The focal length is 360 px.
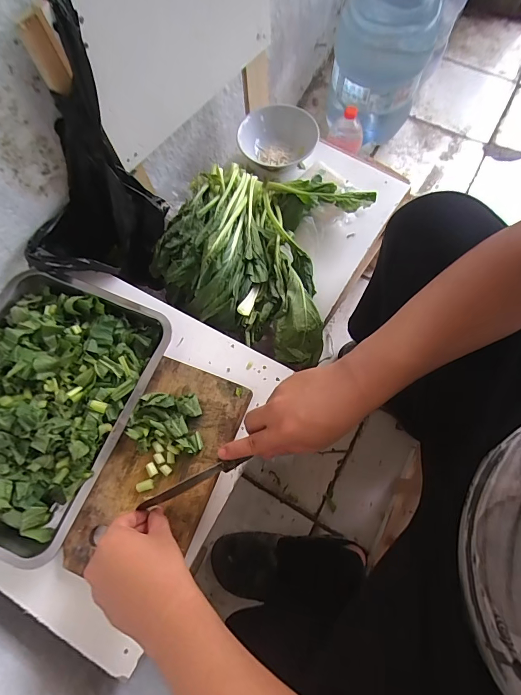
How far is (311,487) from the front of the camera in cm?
78.4

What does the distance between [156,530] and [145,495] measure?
0.252ft

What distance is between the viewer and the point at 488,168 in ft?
3.281

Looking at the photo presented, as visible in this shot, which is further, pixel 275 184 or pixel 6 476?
pixel 275 184

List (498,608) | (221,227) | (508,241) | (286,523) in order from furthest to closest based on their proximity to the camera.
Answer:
(286,523), (221,227), (508,241), (498,608)

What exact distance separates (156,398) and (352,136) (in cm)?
86.7

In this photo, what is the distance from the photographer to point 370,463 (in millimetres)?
794

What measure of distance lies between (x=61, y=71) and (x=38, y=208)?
0.174 m

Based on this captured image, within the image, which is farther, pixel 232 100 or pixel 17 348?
pixel 232 100

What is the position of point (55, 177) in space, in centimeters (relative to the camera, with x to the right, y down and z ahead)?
(-29.2, -24.2, 51.3)

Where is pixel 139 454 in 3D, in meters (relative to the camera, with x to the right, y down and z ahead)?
(-0.159, 0.140, 0.472)

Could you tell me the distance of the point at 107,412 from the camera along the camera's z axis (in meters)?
0.469

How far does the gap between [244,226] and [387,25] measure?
22.22 inches

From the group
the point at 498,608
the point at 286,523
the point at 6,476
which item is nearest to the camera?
the point at 498,608

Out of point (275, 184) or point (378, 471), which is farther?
point (378, 471)

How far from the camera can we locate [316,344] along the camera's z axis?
1.984 feet

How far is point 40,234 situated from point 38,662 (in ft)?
1.821

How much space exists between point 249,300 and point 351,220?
0.252 metres

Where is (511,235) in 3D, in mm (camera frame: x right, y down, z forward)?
(251, -111, 361)

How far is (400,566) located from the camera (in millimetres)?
610

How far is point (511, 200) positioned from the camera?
0.954 metres

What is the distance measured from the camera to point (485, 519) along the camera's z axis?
0.353 metres

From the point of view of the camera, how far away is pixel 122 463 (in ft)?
1.541
